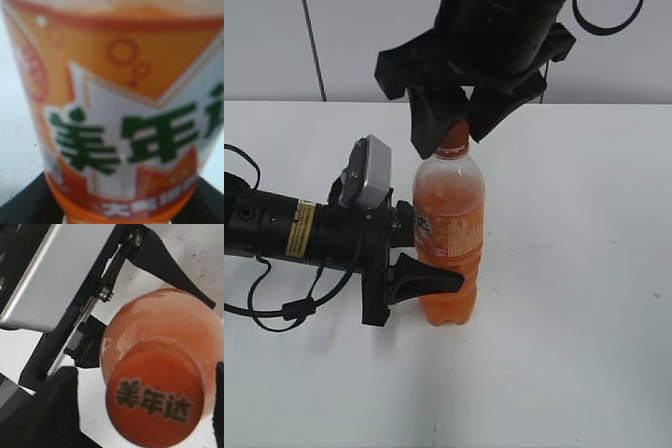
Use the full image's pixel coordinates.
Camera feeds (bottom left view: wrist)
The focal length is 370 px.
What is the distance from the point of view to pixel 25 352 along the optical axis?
37.5cm

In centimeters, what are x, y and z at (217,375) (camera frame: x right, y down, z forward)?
(3.2, 1.2, 11.0)

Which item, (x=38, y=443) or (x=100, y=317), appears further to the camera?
(x=100, y=317)

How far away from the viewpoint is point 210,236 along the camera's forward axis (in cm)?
32.1

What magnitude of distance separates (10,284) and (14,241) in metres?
0.018

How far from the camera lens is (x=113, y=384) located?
10.9cm

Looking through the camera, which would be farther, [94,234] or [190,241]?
[190,241]

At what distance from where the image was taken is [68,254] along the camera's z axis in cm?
14.9

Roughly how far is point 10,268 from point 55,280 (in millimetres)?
18

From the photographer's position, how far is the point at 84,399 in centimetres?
37.1

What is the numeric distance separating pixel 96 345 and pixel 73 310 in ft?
0.091

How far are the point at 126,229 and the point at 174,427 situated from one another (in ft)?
0.474

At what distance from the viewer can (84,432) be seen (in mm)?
376

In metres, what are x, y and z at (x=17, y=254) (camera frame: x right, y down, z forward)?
(-0.037, -0.032, 0.151)

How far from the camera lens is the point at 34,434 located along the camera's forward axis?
3.26 inches

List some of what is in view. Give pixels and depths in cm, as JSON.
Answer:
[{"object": "cap", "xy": [154, 401], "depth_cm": 10.6}]

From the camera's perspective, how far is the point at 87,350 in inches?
9.32

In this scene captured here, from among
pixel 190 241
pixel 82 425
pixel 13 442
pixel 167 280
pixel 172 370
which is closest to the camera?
pixel 13 442
